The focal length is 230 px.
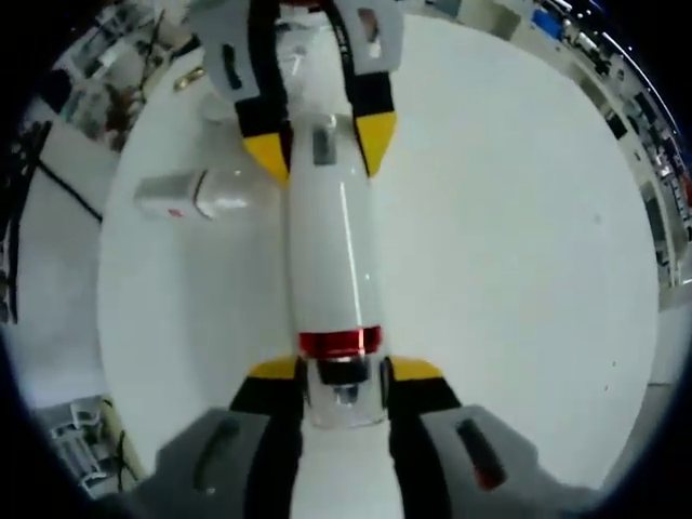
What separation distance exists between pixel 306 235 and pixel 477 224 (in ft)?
0.386

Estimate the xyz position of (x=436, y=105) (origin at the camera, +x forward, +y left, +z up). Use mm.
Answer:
(164, -84, 143)

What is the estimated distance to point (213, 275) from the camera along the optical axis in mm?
134

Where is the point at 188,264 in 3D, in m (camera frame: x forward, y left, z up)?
(0.136, 0.115, -0.005)

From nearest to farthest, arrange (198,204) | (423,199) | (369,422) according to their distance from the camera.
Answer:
(369,422) → (198,204) → (423,199)

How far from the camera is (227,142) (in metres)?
0.157

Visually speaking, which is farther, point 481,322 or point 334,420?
point 481,322

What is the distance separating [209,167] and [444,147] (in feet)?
0.634

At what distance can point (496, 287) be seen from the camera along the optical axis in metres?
0.130

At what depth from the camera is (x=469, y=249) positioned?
0.136 metres

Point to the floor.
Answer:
(87, 97)

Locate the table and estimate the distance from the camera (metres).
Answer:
(518,250), 0.135 metres

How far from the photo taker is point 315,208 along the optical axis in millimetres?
102

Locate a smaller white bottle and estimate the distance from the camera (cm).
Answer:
[195,193], 11.5 cm

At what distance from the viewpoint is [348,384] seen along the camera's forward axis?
0.085 metres

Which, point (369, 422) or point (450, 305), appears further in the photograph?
point (450, 305)

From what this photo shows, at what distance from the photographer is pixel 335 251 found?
98 millimetres

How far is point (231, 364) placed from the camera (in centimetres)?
12.2

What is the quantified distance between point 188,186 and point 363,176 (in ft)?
0.367

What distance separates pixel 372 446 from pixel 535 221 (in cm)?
21.4
